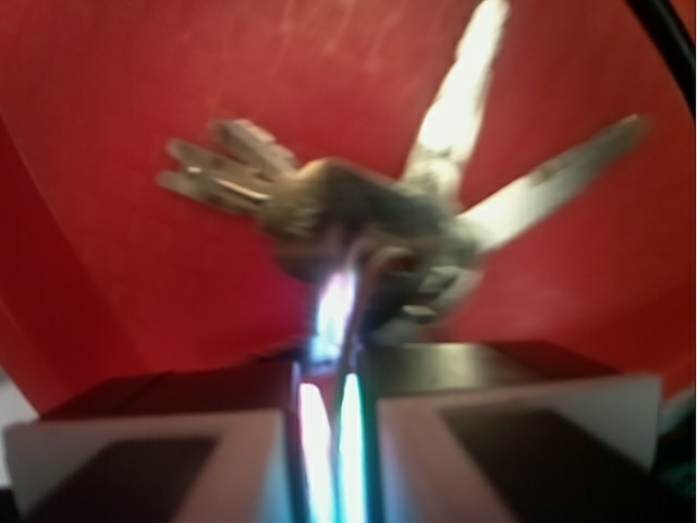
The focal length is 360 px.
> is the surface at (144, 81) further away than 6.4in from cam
No
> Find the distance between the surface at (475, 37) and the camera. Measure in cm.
Roughly 7.0cm.
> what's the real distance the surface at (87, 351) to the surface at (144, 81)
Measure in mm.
roughly 62mm
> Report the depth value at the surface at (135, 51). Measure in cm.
That's 7.1cm.
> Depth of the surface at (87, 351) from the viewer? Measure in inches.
That's 3.2in.
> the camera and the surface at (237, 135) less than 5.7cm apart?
No
